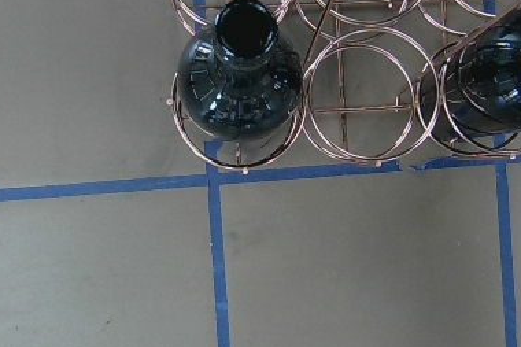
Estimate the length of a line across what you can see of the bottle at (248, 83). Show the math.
Physical size ≈ 6.7 cm
Opposite edges: (199, 32), (284, 121)
Size in pixels = √((284 − 199)² + (121 − 32)²) = 123 px
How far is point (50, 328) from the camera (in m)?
0.511
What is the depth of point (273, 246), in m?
0.517
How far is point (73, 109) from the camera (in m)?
0.510
